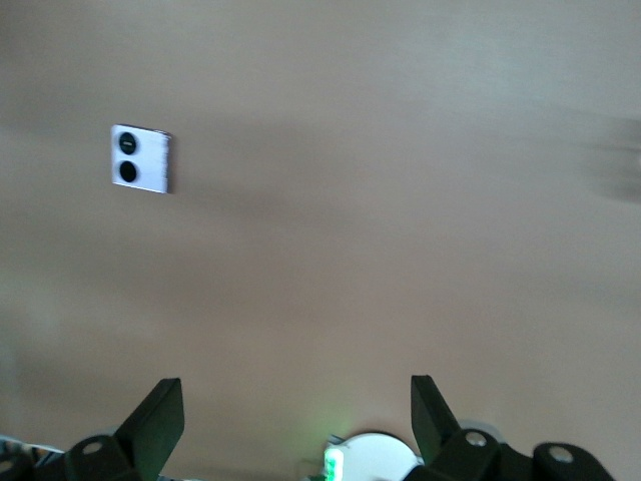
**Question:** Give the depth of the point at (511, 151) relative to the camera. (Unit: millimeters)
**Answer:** 498 mm

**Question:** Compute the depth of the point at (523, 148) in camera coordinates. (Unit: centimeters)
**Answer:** 49.6 cm

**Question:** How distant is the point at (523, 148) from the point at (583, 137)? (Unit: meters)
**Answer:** 0.072 m

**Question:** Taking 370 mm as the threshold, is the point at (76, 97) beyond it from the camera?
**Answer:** yes

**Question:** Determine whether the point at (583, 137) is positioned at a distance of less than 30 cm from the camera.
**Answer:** no

